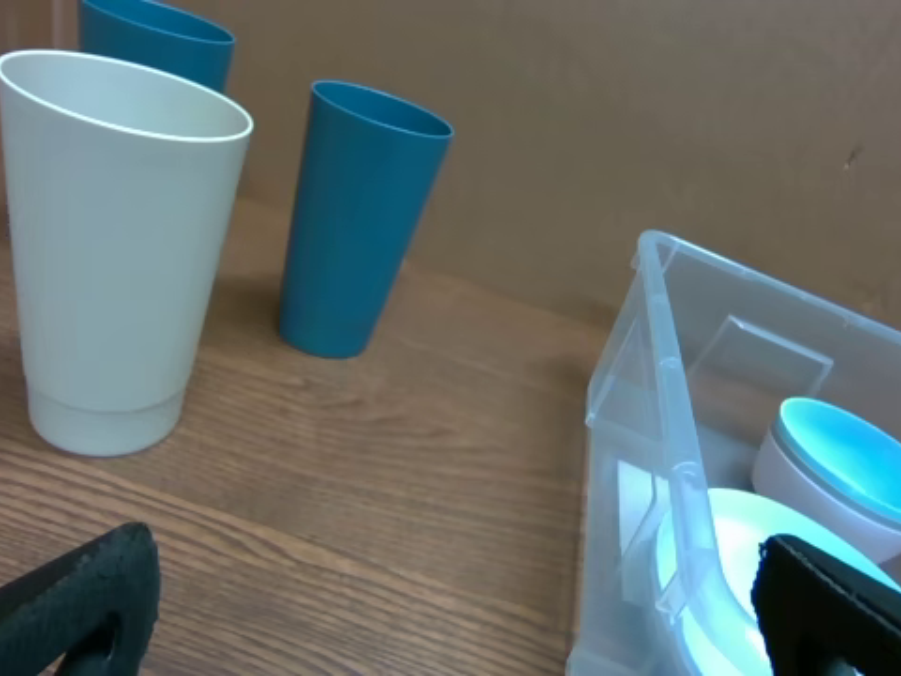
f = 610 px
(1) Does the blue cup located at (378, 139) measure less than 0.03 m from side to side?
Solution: no
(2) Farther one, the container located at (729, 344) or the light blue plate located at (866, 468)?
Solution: the container
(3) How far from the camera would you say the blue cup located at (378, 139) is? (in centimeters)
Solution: 33.7 cm
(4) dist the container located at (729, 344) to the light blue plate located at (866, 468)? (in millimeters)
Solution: 131 mm
